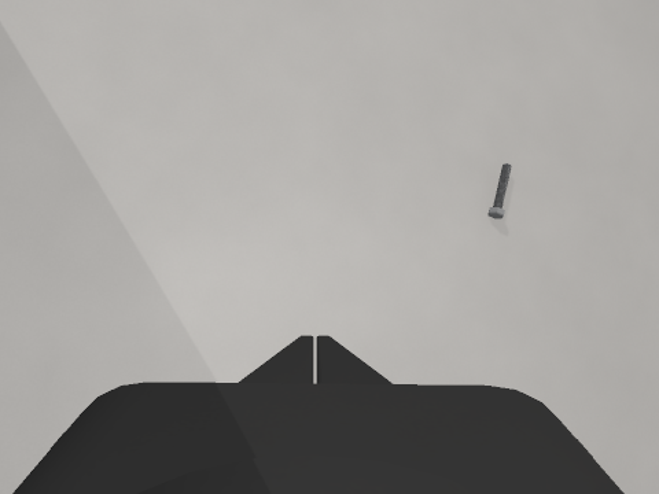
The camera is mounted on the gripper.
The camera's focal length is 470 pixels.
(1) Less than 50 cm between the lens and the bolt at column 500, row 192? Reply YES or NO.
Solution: YES
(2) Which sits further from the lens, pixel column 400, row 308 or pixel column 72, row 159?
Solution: pixel column 400, row 308
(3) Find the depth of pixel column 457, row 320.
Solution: 20.5 cm
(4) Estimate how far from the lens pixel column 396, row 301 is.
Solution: 19.7 cm
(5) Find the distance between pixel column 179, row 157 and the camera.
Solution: 17.8 cm
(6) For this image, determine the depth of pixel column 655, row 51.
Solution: 26.9 cm
